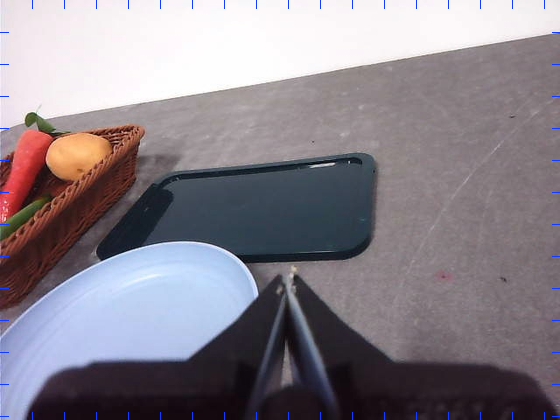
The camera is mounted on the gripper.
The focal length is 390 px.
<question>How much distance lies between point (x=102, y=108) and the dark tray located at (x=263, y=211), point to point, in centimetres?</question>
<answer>64.5</answer>
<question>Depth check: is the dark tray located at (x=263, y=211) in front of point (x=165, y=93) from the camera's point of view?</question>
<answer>yes</answer>
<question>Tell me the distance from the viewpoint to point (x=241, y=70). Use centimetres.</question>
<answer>75.0</answer>
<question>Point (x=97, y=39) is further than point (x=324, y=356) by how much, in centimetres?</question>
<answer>69.1</answer>
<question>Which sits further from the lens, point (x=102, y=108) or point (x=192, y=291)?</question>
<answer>point (x=102, y=108)</answer>
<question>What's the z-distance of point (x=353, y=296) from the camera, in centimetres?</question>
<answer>28.2</answer>
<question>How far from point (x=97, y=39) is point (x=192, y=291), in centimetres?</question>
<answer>66.7</answer>
